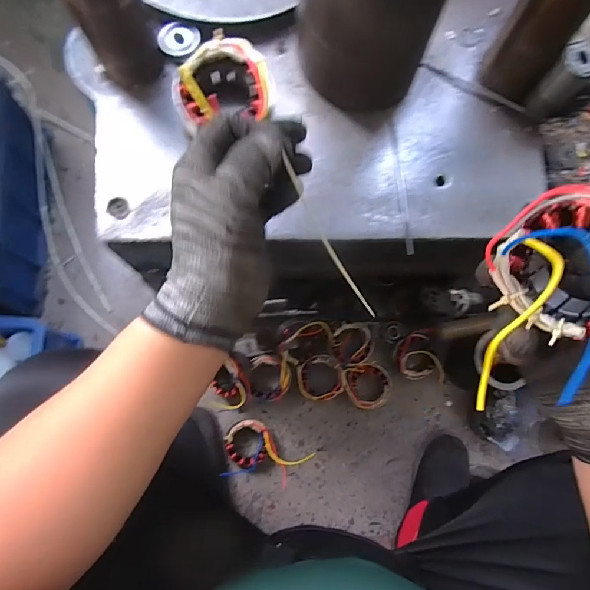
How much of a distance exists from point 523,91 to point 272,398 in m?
0.595

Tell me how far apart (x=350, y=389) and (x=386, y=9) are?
1.920 ft

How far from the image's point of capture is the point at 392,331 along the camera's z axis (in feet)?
2.767

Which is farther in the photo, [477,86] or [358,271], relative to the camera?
[358,271]

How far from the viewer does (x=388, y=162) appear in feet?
1.472

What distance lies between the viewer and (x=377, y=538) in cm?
74.6

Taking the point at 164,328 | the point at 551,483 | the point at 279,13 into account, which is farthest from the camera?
the point at 279,13

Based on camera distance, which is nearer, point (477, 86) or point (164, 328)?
point (164, 328)

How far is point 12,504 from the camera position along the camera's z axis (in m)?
0.258

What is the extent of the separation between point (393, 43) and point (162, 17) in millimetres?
234

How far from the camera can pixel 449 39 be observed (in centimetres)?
48.6

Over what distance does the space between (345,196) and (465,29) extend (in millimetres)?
244

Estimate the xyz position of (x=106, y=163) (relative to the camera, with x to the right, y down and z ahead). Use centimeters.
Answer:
(-18.0, -12.2, 44.7)

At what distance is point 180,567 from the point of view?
0.386 meters

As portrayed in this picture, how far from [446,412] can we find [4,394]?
2.396 ft

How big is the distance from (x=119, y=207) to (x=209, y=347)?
0.218 metres

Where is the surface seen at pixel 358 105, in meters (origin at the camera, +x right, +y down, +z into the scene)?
(0.070, -0.192, 0.458)

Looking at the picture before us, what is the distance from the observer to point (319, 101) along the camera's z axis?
0.464 meters

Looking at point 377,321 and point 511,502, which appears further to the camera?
point 377,321

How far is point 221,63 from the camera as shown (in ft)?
1.442

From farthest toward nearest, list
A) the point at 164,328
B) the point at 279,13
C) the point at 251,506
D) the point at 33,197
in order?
the point at 33,197 → the point at 251,506 → the point at 279,13 → the point at 164,328

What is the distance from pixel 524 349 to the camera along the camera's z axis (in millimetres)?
249

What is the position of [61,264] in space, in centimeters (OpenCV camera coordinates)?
(-44.2, -4.7, 86.1)
